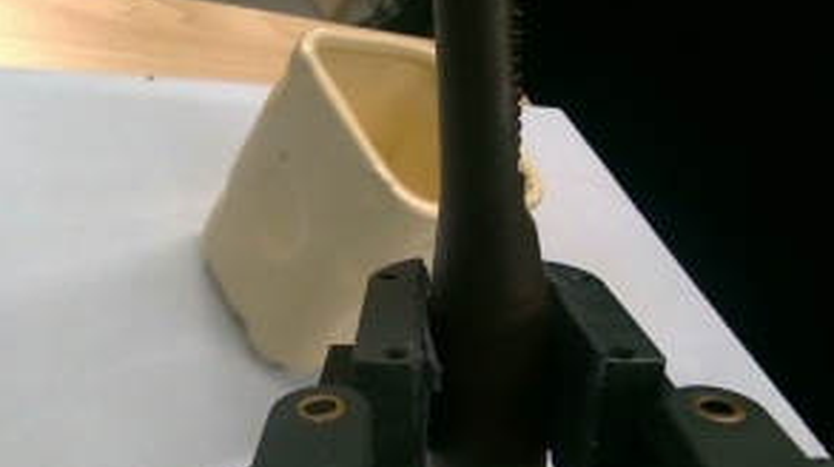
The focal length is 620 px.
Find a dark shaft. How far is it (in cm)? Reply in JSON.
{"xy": [488, 277], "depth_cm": 8.6}
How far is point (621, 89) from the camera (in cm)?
118.6
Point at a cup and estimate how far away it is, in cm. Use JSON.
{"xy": [325, 206], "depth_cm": 19.8}
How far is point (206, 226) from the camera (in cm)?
25.5
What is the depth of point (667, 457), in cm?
7.0
